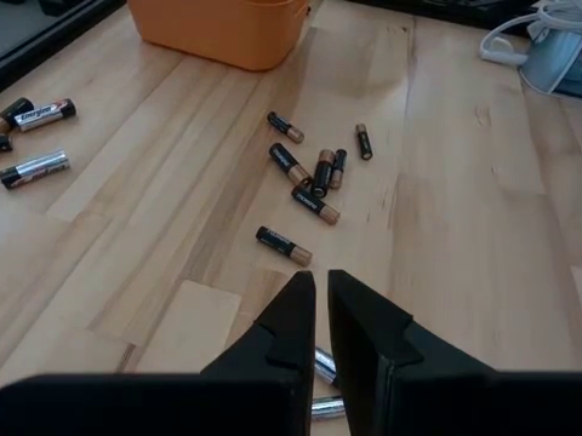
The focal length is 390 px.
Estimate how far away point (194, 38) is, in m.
0.427
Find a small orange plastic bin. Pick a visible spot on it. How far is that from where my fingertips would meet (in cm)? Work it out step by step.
Where the fingertips would meet: at (316, 289), depth ≈ 11.0 cm
Small orange plastic bin: at (241, 32), depth ≈ 39.8 cm
Ahead = object depth − fingertip depth = 39.8 − 11.0 = 28.8 cm
Right of the fingertips ≈ -4.9 cm
Down from the fingertips ≈ -21.2 cm
Straight-line distance = √(ahead² + right² + down²) = √(28.8² + (-4.9)² + (-21.2)²) = 36.1 cm
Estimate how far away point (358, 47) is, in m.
0.501
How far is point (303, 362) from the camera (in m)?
0.061
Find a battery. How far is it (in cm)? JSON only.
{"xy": [50, 164], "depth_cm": 30.9}
